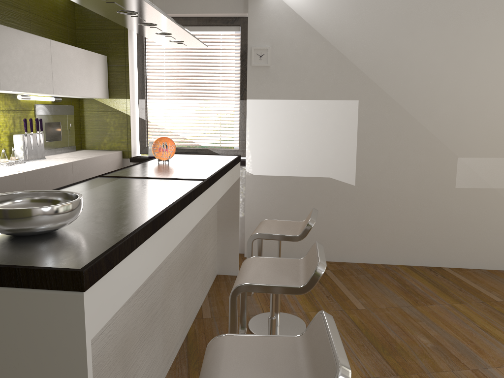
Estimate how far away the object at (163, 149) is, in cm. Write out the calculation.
Endpoints: (163, 136), (163, 160)
Actual size ≈ 18.3 cm
Size in pixels = 160 - 136 = 24 px
Focal length ≈ 440 px
Depth = focal length * actual size / size in pixels = 440 * 18.3 / 24 = 335.5 cm
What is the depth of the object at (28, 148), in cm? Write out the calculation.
Endpoints: (13, 147), (44, 147)
Actual size ≈ 25.5 cm
Size in pixels = 44 - 13 = 31 px
Depth = focal length * actual size / size in pixels = 440 * 25.5 / 31 = 361.9 cm
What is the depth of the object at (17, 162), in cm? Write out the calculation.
Endpoints: (7, 163), (24, 161)
Actual size ≈ 14.0 cm
Size in pixels = sqrt((24 - 7)^2 + (163 - 161)^2) = 17 px
Depth = focal length * actual size / size in pixels = 440 * 14.0 / 17 = 362.4 cm
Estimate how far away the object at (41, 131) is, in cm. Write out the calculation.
Endpoints: (40, 118), (42, 143)
Actual size ≈ 21.3 cm
Size in pixels = sqrt((42 - 40)^2 + (143 - 118)^2) = 25 px
Depth = focal length * actual size / size in pixels = 440 * 21.3 / 25 = 374.9 cm
